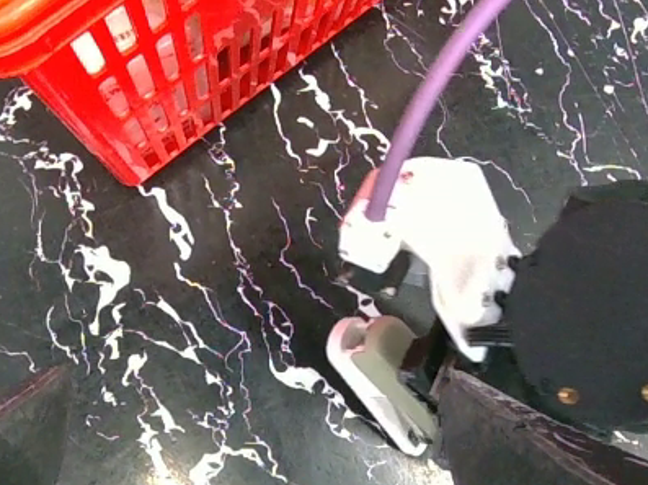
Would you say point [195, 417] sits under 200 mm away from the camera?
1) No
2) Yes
1
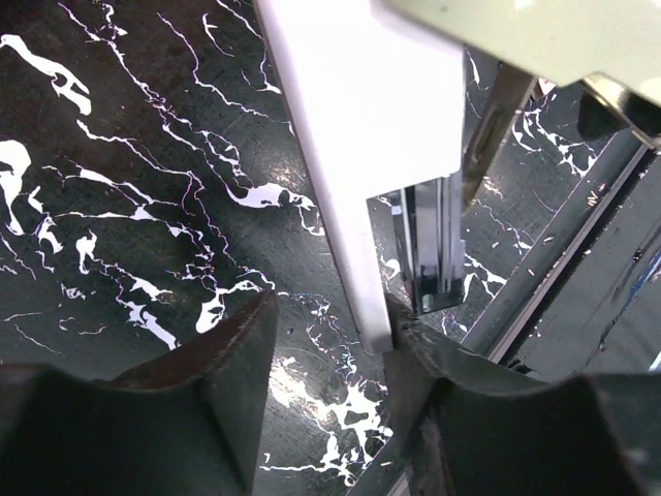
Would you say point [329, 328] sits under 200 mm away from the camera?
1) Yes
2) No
2
